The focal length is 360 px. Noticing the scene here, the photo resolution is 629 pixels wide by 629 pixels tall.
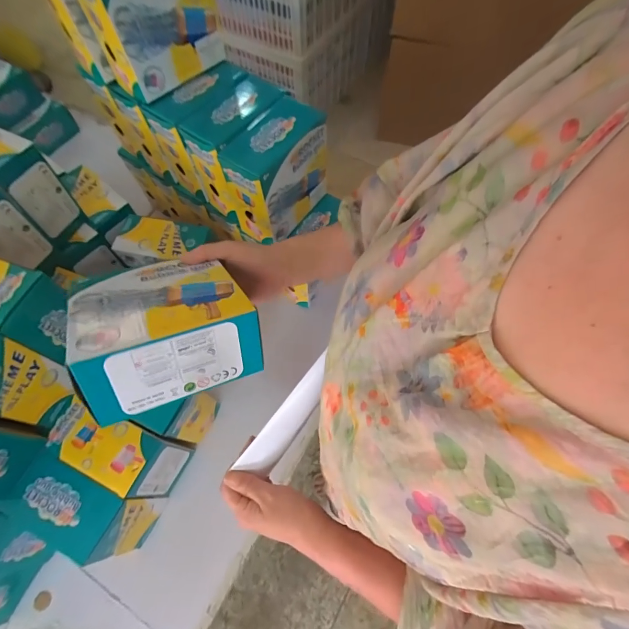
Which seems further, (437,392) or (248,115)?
(248,115)

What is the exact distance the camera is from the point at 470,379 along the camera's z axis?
0.679 ft

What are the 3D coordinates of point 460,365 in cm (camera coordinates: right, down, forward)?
(8.6, 3.0, 21.1)

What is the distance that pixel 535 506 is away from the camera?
16.6cm

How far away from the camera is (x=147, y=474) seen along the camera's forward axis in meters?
0.493

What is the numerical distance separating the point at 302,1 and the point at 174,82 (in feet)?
4.676

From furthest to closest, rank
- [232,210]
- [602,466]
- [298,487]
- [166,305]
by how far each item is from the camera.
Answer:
[298,487]
[232,210]
[166,305]
[602,466]

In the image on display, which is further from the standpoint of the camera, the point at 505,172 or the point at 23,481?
the point at 23,481

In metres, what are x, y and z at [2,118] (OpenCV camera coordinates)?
(-0.748, -0.469, 0.853)

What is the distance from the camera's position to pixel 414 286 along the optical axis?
23.8 cm

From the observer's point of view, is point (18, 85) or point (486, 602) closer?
point (486, 602)

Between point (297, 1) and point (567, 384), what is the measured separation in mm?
1980

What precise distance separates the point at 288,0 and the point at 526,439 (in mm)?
2044

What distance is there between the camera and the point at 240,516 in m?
0.369

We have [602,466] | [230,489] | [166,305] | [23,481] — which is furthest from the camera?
[23,481]

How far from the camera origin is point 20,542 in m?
0.497

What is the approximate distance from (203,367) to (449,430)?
0.233 metres

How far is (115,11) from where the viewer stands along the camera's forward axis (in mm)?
449

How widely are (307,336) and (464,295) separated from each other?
1.919 feet

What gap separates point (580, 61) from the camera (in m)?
0.190

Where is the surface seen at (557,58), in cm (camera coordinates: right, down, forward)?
(13.5, -14.2, 19.8)

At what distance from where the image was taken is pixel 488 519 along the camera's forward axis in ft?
0.610

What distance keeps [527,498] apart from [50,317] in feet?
1.721
